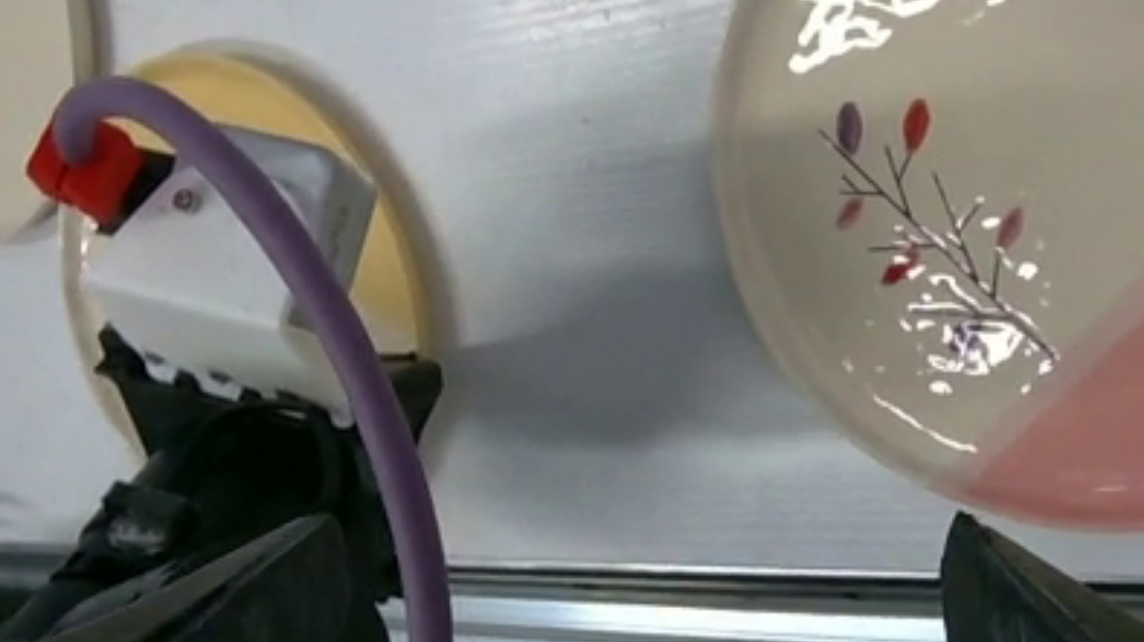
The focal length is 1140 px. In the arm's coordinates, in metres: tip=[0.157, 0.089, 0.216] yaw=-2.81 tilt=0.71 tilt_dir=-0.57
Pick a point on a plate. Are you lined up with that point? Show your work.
Plate: pixel (1142, 91)
Going straight down, the gripper lands at: (1016, 260)
Error right in the image ≈ 0.028 m
Error up in the image ≈ 0.047 m
Image right, in the arm's axes = (cos(yaw), sin(yaw)) = (cos(-2.81), sin(-2.81)) = (-0.946, -0.326)
Image up, in the arm's axes = (-sin(yaw), cos(yaw)) = (0.326, -0.946)
Move = error right * image right + error up * image up = 0.028 * (-0.946, -0.326) + 0.047 * (0.326, -0.946) = (-0.011, -0.054) m
New position = tip + move = (0.157, 0.089) + (-0.011, -0.054) = (0.146, 0.035) m
Length of the move = sqrt((-0.011)^2 + (-0.054)^2) = 0.055 m
Lined up (within 0.02 m)? 0.055 >= 0.02, so no
